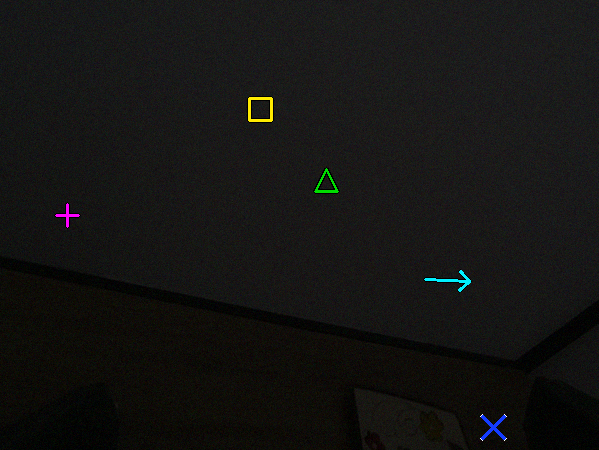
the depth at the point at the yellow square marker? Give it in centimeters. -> 48.9 cm.
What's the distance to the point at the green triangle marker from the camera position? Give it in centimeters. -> 56.5 cm.
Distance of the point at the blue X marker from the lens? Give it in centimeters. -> 74.7 cm.
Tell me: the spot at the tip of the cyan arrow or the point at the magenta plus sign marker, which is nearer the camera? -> The point at the magenta plus sign marker.
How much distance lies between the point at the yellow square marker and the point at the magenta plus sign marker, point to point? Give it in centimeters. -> 25.9 cm.
